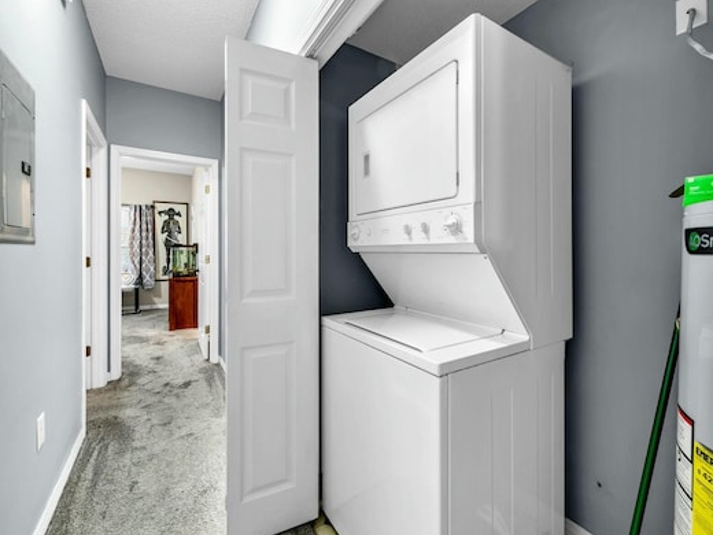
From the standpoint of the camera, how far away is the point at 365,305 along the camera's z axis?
6.73 ft

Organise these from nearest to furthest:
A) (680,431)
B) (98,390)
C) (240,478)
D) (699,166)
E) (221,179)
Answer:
(680,431), (699,166), (240,478), (98,390), (221,179)

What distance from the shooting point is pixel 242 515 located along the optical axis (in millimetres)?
1567

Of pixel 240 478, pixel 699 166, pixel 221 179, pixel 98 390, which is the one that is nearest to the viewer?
pixel 699 166

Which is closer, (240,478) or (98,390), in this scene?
(240,478)

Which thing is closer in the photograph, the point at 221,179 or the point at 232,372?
the point at 232,372

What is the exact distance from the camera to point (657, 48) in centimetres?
138

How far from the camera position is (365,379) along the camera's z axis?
1.46 metres

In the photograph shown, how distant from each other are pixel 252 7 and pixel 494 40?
6.19ft

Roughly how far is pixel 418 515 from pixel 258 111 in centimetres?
160

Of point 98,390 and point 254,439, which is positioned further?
point 98,390

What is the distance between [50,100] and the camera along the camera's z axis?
1.71m

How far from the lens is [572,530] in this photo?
5.44 ft

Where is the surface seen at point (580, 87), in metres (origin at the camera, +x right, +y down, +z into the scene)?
(0.93, -0.75, 1.61)

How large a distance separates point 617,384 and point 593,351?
14 cm

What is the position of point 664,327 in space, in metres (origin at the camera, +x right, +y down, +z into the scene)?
(1.08, 0.21, 1.39)

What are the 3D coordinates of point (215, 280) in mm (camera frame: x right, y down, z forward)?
(-1470, 133, 3872)

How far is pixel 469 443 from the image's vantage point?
1169 millimetres

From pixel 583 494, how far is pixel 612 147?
1.41 meters

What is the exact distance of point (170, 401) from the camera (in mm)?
2974

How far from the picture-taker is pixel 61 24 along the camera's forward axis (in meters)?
1.85

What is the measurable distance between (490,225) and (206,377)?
316 centimetres

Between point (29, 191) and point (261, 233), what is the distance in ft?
2.99
